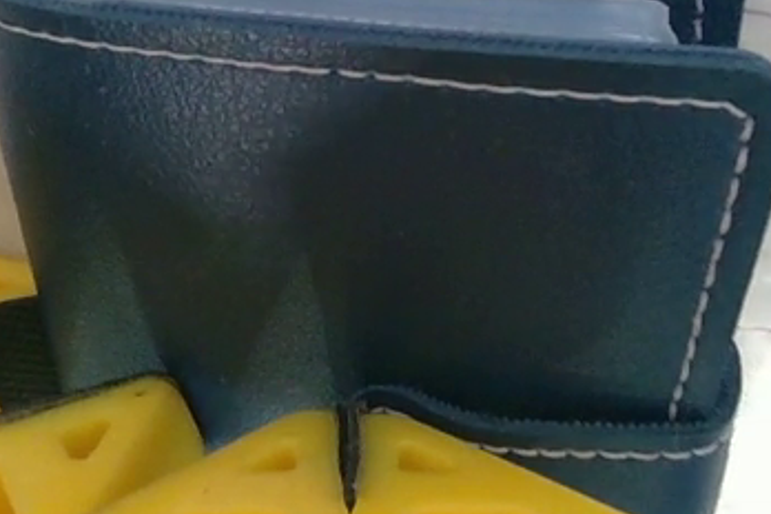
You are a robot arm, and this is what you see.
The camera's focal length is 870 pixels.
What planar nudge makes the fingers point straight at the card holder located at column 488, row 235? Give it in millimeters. right: 12, then up: 31
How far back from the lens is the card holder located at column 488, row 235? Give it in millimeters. 77
